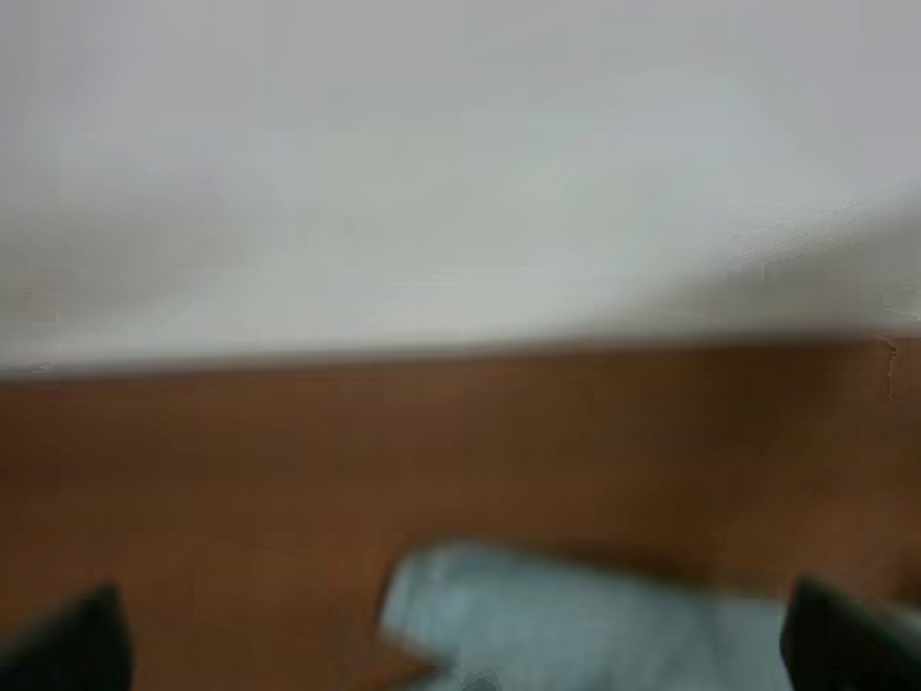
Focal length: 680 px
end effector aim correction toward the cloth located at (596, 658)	73 millimetres right / 226 millimetres down
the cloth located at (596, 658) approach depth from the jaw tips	191 millimetres
